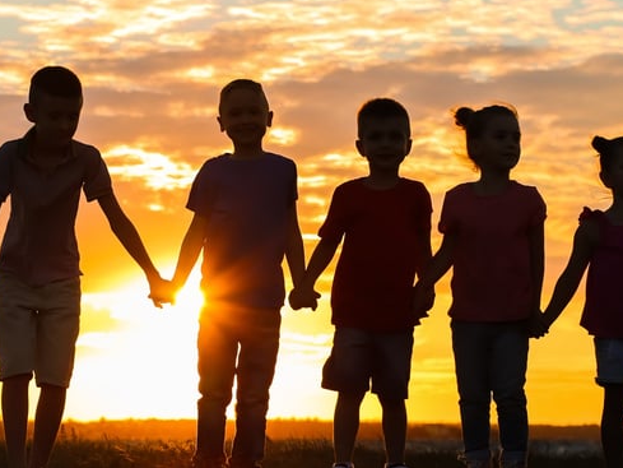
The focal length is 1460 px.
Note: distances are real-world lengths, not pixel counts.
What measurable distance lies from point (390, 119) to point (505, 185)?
1.12m

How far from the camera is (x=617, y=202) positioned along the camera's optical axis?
12.9m

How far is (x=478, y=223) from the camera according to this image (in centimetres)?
1160

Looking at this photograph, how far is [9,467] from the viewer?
10.4 metres

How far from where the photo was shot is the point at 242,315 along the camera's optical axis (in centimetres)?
1097

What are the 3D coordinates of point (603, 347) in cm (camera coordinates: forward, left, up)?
(1269, -247, -96)

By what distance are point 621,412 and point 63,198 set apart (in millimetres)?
5285

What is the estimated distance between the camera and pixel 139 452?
13.1 m

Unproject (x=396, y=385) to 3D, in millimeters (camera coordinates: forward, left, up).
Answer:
(11506, -658, -1178)

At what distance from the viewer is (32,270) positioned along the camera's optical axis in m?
10.4

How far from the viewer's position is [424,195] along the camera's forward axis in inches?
454

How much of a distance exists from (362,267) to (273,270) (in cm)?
79

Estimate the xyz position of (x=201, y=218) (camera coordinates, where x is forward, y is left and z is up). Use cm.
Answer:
(1108, 83, 12)

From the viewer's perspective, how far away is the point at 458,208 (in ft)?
38.4

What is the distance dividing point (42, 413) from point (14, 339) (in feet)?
2.08

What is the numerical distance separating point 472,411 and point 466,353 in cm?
46

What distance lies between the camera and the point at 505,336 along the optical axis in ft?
38.0

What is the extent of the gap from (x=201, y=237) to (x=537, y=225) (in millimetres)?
2677
